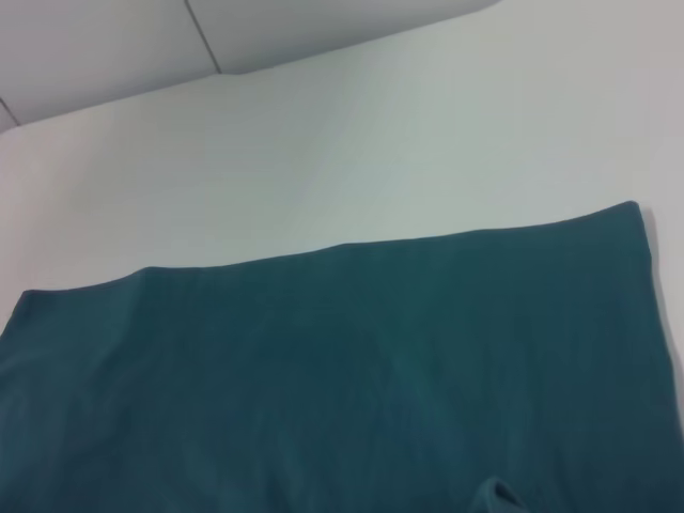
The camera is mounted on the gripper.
distance camera the spot at pixel (x=183, y=89)
It's 88.6cm away.
What's the straight distance from the spot at pixel (x=459, y=347) over to the spot at pixel (x=183, y=89)?
Roughly 63.5cm in a straight line.
The spot at pixel (x=459, y=347) is it farther from camera than the spot at pixel (x=586, y=203)?
no
Of the two, the spot at pixel (x=192, y=393) and the spot at pixel (x=314, y=111), which is closest to the camera?
Looks like the spot at pixel (x=192, y=393).
Give me the depth of the spot at pixel (x=531, y=82).
Around 60.3cm.
Next, the distance between the spot at pixel (x=586, y=203) and the spot at pixel (x=519, y=402).
My estimate is 17.2cm.
Work out how far the spot at pixel (x=519, y=402) is from the camera's viewpoint.
That's 35.7cm.
I'd like to know the distance between the spot at pixel (x=192, y=393) and the spot at pixel (x=314, y=111).
Roughly 37.1cm in a straight line.
